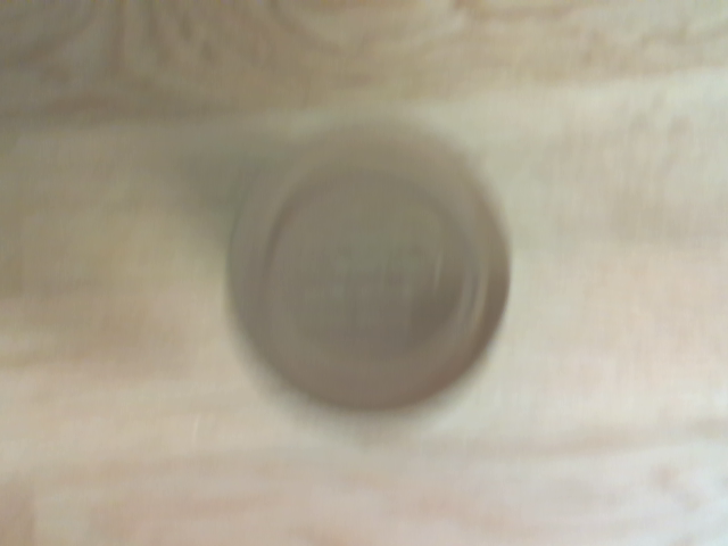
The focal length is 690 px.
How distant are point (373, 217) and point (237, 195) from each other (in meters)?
0.044

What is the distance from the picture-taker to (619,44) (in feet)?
0.706

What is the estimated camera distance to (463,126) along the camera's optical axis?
21.8cm

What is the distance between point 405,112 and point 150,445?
133 millimetres

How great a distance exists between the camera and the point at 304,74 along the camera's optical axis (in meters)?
0.220

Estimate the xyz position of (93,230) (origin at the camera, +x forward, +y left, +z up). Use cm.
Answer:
(22.1, 8.6, 1.4)

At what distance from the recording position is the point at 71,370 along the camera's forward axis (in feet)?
0.717

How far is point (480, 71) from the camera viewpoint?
0.716 ft

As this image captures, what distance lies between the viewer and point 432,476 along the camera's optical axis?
220 millimetres

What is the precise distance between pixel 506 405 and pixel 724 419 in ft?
0.226

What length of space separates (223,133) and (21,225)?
0.071 meters

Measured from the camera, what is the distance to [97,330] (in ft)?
0.718

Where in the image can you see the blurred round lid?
(369, 272)

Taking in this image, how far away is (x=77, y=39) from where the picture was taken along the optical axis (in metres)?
0.224

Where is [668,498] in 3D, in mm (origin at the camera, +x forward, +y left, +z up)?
(222, -97, -72)
